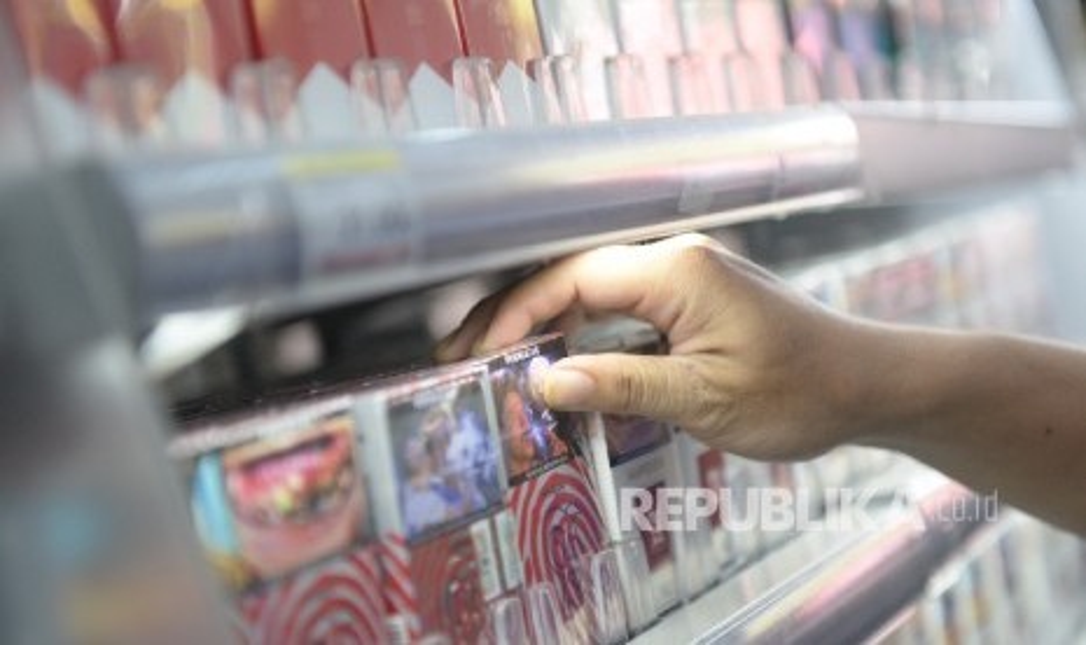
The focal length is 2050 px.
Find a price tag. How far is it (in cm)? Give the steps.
Location: (353, 218)
Edges: (295, 211), (414, 227)
Apparent size = sqrt((414 - 295)**2 + (227 - 211)**2) = 120 px
True size ~ 4.2 cm
Distance = focal length * true size / apparent size = 2050 * 4.2 / 120 = 71.8 cm
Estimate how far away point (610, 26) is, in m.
1.040
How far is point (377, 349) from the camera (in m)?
1.003
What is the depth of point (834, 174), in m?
1.009
